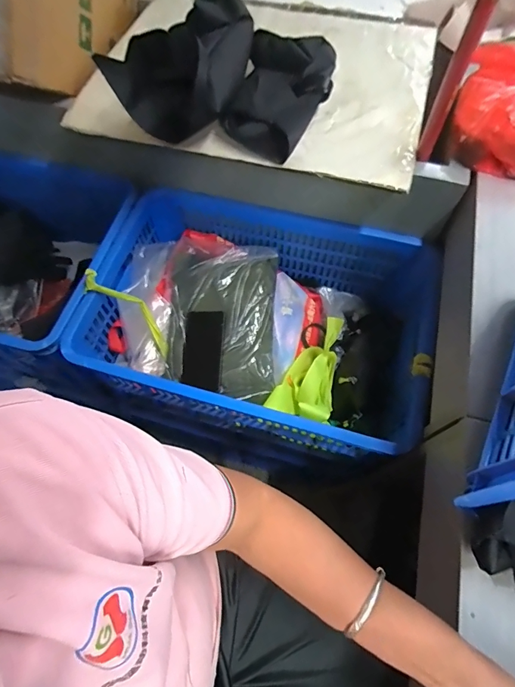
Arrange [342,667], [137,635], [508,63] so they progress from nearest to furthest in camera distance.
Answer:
[137,635], [342,667], [508,63]

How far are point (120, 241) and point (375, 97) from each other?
0.535 metres

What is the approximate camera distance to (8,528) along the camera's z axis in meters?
0.161

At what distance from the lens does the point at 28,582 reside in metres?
0.170

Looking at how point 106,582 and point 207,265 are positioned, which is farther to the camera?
point 207,265

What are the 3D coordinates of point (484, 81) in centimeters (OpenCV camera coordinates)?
(35.8, -41.1, 61.6)

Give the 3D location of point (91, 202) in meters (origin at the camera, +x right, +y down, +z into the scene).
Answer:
(-0.387, -0.328, 0.912)

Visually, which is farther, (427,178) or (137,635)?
(427,178)

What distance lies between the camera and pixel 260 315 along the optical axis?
0.789 m

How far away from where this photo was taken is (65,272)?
3.389 ft

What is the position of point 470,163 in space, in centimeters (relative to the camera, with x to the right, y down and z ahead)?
(34.0, -28.8, 62.5)

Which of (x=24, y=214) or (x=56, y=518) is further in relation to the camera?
(x=24, y=214)

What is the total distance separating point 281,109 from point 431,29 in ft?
1.326

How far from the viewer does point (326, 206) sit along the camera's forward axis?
90.5 centimetres

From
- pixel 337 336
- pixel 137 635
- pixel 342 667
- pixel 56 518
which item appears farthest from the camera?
pixel 337 336

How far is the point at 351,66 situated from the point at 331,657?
3.023ft

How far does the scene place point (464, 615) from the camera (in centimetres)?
37.2

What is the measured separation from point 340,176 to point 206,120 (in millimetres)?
220

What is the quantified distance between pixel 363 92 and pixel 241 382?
574 millimetres

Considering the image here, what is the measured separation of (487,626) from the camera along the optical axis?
37.0cm

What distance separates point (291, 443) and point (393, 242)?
0.439 meters

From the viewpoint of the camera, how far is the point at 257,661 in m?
0.447

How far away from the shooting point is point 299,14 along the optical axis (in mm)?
806
